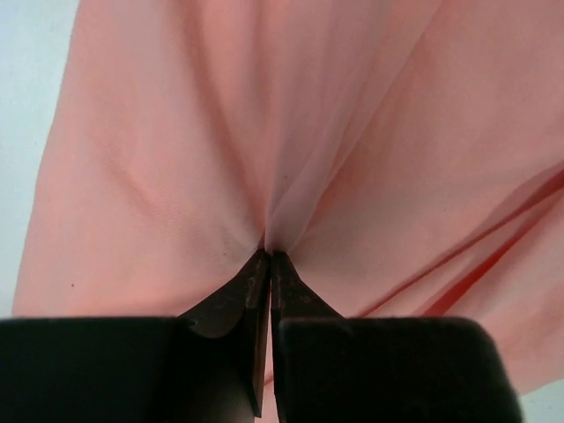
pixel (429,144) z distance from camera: 11 cm
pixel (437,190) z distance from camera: 12 cm
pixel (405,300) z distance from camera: 15 cm
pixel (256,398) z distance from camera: 8 cm
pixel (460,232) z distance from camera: 12 cm
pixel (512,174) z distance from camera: 11 cm
